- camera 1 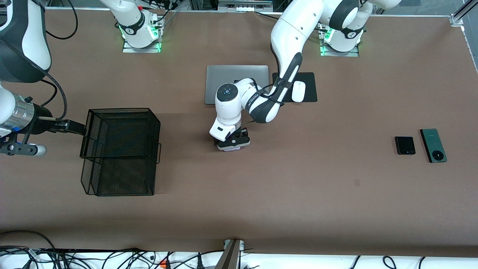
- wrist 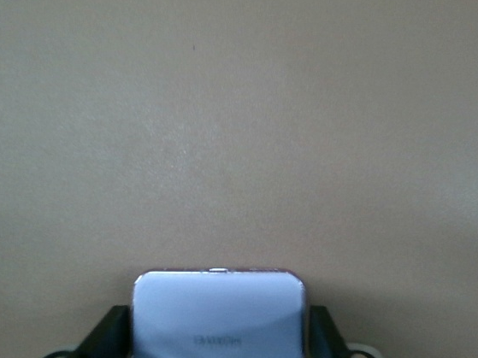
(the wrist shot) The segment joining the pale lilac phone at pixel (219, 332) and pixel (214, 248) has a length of 2.1 inches.
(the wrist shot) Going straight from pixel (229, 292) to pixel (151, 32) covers 5.7 inches.
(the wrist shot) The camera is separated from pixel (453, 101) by 7.1 inches.
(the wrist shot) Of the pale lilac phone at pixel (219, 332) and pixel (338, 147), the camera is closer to the pale lilac phone at pixel (219, 332).
